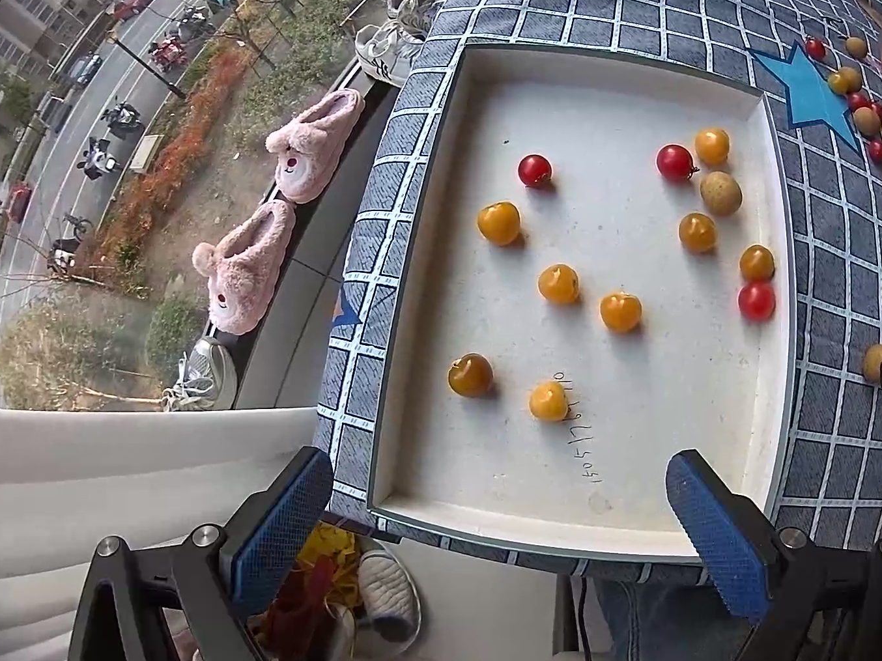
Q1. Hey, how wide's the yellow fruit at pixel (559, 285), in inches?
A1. around 0.8 in

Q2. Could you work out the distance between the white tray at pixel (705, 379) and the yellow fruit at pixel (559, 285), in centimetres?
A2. around 10.0 cm

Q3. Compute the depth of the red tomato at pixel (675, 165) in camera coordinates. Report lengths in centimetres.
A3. around 21.1 cm

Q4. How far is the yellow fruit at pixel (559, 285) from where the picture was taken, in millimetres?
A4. around 205 mm

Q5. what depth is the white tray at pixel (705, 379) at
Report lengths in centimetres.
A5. around 20.8 cm

